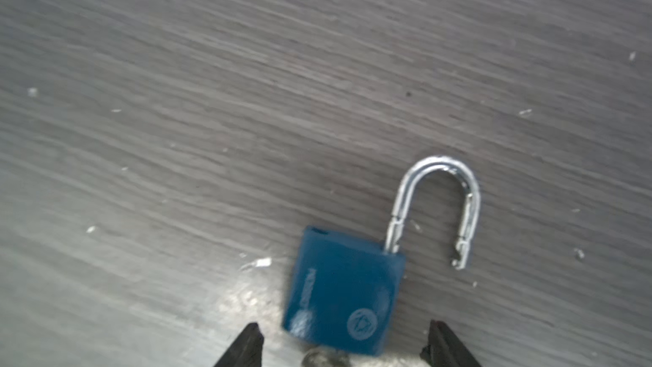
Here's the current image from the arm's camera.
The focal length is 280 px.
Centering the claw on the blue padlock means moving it 0.2 centimeters right and 1.6 centimeters up.
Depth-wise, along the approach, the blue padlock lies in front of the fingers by 1.1 centimeters.
